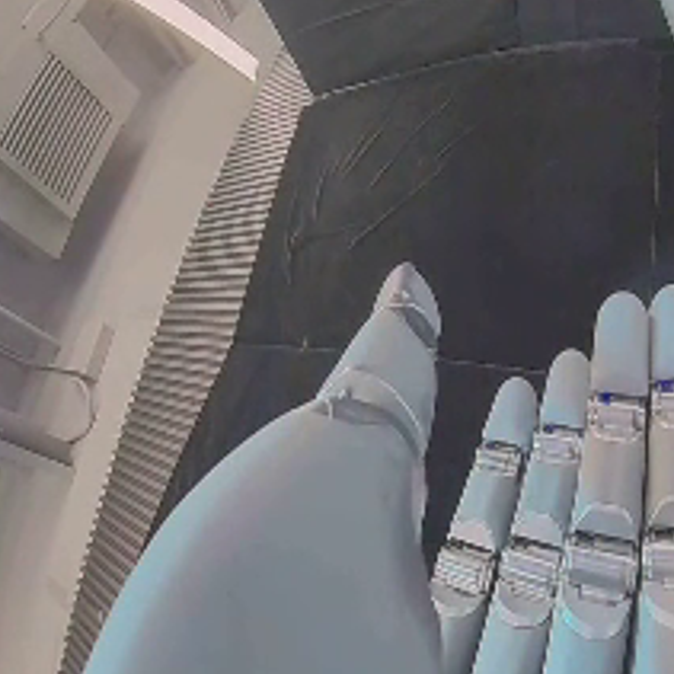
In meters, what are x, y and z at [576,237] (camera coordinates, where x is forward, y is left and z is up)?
(0.806, -0.478, 0.182)

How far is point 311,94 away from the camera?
1519 millimetres

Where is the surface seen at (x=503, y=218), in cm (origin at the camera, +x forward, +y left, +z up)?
(90.4, -35.3, 21.7)

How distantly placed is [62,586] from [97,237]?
1.368m

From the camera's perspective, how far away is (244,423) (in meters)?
1.041

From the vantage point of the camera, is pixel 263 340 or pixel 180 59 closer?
pixel 263 340

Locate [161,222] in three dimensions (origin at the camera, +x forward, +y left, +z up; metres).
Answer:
(1.767, 0.732, 0.408)

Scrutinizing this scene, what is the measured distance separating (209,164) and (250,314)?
0.826 m

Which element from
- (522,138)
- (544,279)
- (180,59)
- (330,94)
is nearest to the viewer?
(544,279)

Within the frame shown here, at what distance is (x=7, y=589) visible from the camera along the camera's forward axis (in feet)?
4.613

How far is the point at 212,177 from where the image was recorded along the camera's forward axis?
66.45 inches

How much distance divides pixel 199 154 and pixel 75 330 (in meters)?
0.834

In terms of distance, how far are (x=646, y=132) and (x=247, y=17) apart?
2.277 metres

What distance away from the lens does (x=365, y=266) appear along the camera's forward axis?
103.5 centimetres

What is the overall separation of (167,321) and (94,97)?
124.7cm

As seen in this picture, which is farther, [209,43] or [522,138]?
[209,43]

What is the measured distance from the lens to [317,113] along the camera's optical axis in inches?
55.39

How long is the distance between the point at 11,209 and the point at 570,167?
2.168 m

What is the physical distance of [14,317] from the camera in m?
1.806

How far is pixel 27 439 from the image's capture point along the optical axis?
1.567 m

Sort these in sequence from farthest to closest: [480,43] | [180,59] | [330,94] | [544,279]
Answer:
1. [180,59]
2. [330,94]
3. [480,43]
4. [544,279]

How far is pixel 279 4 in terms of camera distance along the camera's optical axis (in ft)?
4.183
